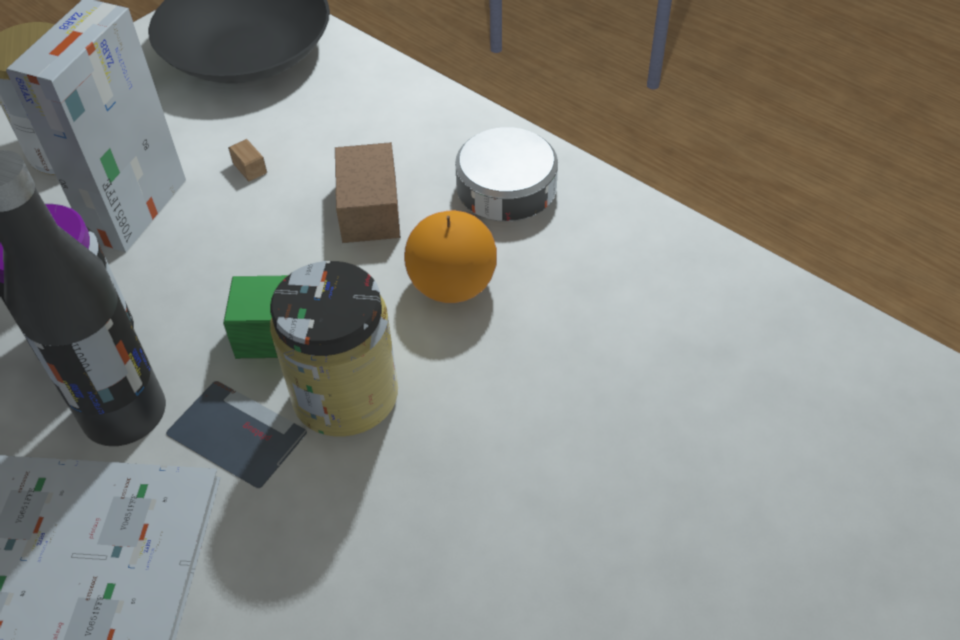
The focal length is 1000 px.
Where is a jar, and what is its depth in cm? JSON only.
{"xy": [334, 347], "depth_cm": 61.4}
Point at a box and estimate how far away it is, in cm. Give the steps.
Position in the image: (366, 192)
Opposite edges: (362, 145), (370, 240)
Size in pixels = √((370 − 362)² + (240 − 145)²) = 95 px
Real size ≈ 8.1 cm
Distance = focal length × real size / size in pixels = 1000 × 8.1 / 95 = 85.3 cm
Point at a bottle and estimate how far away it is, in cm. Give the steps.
Position in the image: (73, 317)
Opposite edges: (19, 325), (107, 272)
Size in pixels = √((107 − 19)² + (325 − 272)²) = 103 px
Real size ≈ 5.9 cm
Distance = focal length × real size / size in pixels = 1000 × 5.9 / 103 = 57.3 cm
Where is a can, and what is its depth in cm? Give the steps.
Position in the image: (506, 174)
Opposite edges: (456, 174), (557, 174)
Size in pixels = 557 − 456 = 101 px
Real size ≈ 8.2 cm
Distance = focal length × real size / size in pixels = 1000 × 8.2 / 101 = 81.2 cm
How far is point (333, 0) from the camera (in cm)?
247.8
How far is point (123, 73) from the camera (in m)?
0.74
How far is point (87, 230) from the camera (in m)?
0.68
